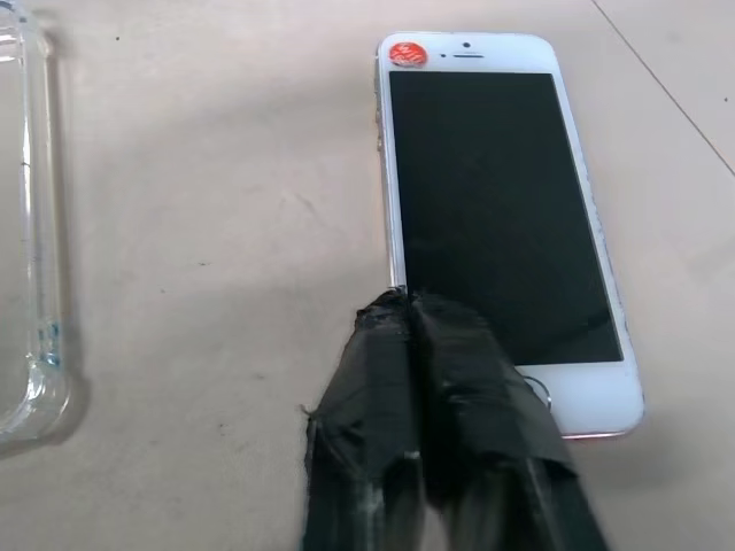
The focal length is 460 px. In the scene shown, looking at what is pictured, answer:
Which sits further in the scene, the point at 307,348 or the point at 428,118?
the point at 428,118

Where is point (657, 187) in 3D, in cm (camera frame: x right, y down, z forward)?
(8.1, -2.3, 12.5)

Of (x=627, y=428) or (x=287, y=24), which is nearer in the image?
(x=627, y=428)

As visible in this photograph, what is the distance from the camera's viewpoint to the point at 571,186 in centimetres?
12.3

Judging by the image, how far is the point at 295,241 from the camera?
0.115 meters

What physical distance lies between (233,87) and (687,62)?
144mm

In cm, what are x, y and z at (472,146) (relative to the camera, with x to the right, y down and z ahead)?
(3.0, -3.5, 12.6)

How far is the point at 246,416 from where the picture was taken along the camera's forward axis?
0.326 ft

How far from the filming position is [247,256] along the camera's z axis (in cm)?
11.3

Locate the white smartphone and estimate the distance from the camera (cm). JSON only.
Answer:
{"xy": [500, 219], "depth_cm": 11.7}

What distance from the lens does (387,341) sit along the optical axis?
0.074 m

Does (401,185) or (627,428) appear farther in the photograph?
(401,185)

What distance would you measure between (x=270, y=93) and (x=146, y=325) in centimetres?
7.4

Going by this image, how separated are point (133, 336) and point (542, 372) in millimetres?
94

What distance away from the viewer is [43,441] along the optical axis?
0.311ft

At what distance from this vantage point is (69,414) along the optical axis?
0.097 m

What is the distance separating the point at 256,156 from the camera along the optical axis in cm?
12.4

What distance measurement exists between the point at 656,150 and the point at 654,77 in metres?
0.030
